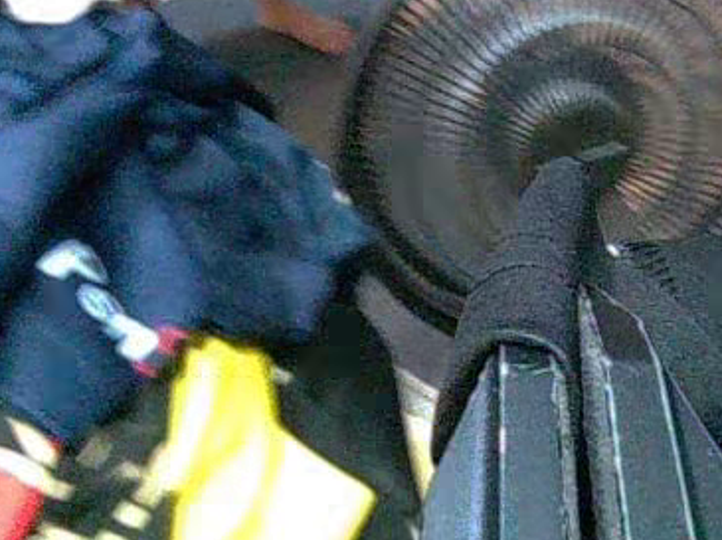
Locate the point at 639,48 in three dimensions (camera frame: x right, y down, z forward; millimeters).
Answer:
(186, -148, 516)

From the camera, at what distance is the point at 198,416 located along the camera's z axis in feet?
0.89

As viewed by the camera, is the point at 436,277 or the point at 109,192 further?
the point at 436,277

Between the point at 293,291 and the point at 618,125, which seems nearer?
the point at 293,291

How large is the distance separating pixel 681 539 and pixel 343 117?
468mm

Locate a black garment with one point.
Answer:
(721,368)

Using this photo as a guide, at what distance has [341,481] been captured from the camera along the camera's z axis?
0.958 feet

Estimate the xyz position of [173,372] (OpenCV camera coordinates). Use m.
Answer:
(-0.060, 0.033, 0.275)

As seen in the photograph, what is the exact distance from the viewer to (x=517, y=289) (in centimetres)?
9.4

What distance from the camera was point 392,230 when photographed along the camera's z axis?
551 millimetres

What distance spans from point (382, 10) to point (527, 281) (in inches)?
16.75

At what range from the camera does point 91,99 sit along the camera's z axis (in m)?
0.30

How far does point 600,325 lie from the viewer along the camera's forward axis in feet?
0.28

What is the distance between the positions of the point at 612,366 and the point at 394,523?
0.23m

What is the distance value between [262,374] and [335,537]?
63 mm

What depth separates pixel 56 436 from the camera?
24.2cm

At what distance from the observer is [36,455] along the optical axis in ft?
0.79
